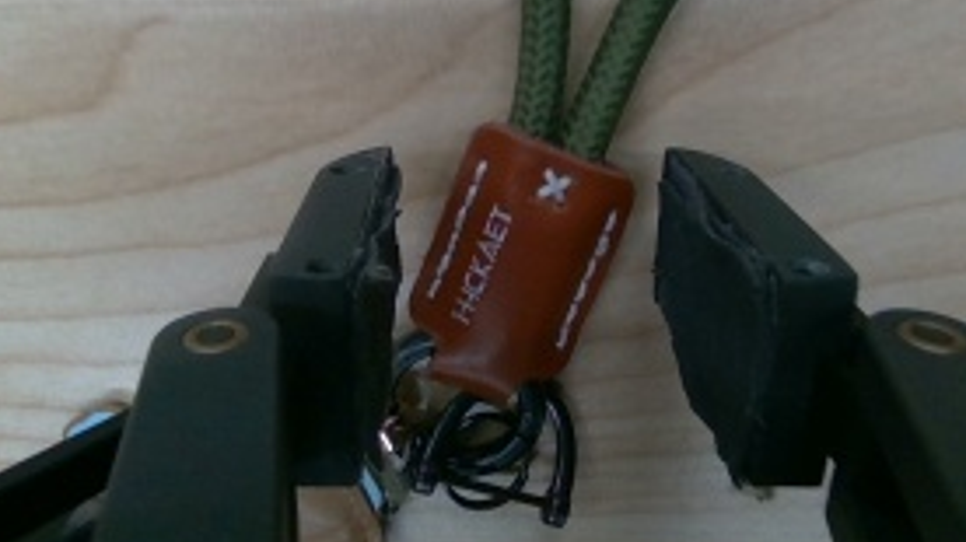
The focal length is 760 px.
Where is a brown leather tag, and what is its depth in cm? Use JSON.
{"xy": [537, 204], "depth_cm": 10.4}
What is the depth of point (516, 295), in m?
0.106
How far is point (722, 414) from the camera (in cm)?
8.0
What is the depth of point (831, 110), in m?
0.111
